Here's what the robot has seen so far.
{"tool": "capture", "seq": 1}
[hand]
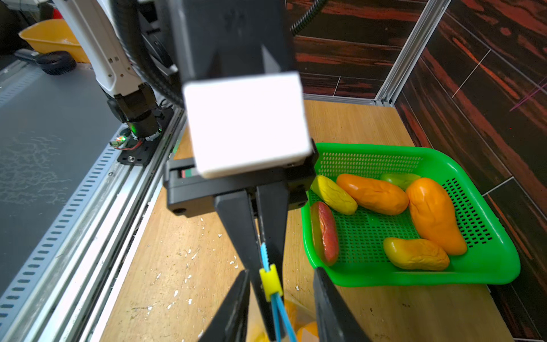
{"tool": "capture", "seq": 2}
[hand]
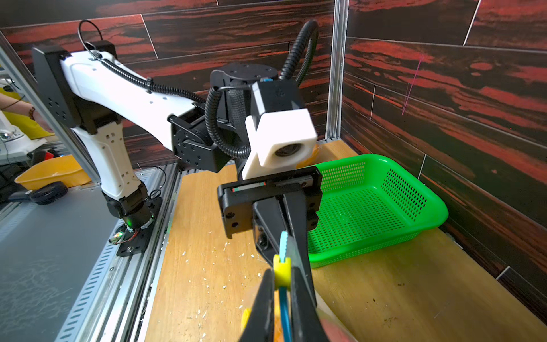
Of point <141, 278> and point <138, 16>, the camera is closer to point <141, 278>.
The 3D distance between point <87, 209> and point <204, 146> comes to 724 millimeters.
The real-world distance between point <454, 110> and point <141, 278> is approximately 786 millimeters.
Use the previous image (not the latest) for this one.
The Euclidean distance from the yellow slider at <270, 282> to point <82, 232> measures 487 millimeters.
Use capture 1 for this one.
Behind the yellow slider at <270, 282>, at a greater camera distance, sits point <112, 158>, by 387 millimeters.
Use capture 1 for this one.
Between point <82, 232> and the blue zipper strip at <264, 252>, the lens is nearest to the blue zipper strip at <264, 252>.
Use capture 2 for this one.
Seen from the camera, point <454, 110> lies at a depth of 394 millimeters.
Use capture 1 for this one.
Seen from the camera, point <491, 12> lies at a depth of 404 millimeters.
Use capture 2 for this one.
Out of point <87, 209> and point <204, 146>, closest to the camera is point <204, 146>.
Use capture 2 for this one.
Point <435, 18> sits 390 millimeters from the camera.
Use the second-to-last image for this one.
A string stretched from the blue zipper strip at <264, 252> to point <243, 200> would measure 29 millimeters.
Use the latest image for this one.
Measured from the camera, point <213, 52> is 672 millimeters away.
